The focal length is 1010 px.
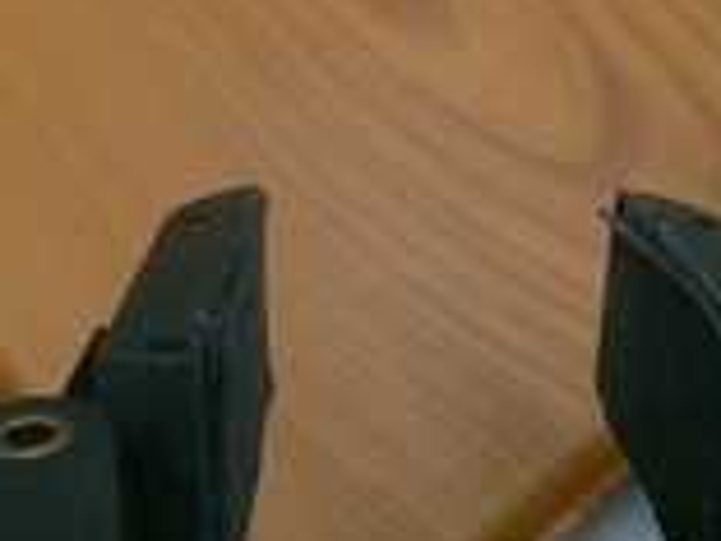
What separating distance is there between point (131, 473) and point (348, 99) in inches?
5.42

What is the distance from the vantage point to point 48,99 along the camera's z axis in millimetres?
196

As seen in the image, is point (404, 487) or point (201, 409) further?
point (404, 487)

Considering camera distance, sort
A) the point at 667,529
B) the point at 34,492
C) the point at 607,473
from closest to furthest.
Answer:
1. the point at 34,492
2. the point at 667,529
3. the point at 607,473

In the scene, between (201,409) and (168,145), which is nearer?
(201,409)

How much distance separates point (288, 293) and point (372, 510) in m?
0.042

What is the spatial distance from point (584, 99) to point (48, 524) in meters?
0.170

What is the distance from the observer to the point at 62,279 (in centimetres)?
18.2

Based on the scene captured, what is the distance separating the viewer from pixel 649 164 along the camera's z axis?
0.676ft

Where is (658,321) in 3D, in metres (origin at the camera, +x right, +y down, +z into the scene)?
(0.027, 0.004, 0.090)

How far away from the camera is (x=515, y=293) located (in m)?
0.190

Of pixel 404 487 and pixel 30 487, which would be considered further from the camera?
pixel 404 487

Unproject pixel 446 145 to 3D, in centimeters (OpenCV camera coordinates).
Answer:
(1.7, -2.5, 20.2)

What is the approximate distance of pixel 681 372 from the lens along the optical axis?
0.085m

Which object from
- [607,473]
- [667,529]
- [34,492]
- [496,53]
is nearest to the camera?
[34,492]

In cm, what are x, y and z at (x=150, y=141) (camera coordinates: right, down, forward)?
(-4.1, -2.5, 19.5)

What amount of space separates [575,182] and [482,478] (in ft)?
0.209

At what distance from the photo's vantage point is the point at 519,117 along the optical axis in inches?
8.14

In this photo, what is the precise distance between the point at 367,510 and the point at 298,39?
0.097 m

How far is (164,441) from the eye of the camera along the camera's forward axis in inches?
2.99

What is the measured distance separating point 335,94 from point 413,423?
0.227 ft

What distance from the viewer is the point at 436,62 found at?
21.0 centimetres

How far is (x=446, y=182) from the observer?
198 millimetres
